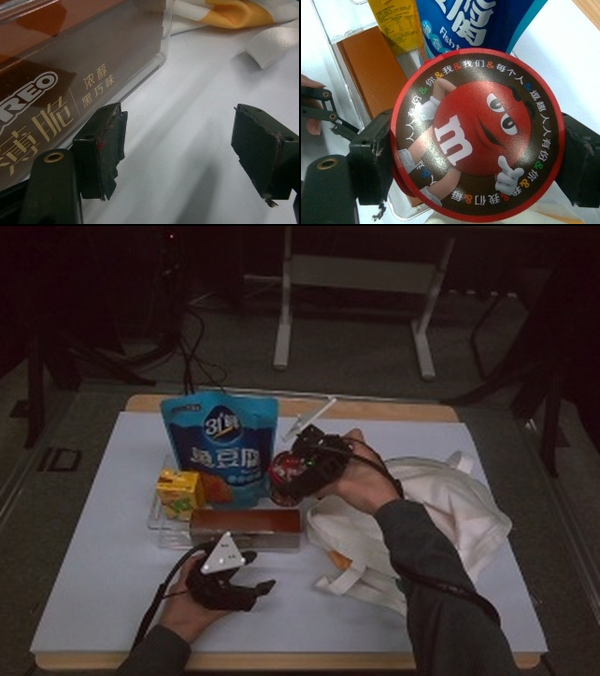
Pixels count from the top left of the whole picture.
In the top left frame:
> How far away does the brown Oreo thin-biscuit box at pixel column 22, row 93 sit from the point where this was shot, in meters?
approx. 0.077 m
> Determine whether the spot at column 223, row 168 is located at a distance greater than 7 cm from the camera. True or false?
true
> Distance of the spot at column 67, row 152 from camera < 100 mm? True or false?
true
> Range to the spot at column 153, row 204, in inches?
approx. 3.9 in
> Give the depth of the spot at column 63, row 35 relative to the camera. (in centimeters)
approx. 8.0 cm
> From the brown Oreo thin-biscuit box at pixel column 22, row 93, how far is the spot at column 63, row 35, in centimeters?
approx. 2.7 cm
